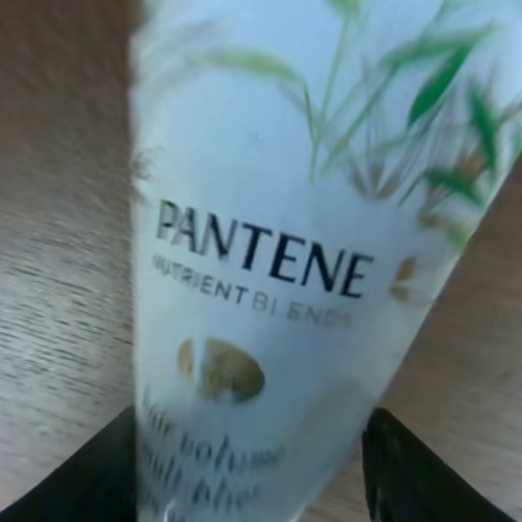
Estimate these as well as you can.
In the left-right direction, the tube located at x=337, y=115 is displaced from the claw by 0.4 in right.
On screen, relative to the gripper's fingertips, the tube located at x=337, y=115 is higher.
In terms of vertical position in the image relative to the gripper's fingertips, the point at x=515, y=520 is further down.
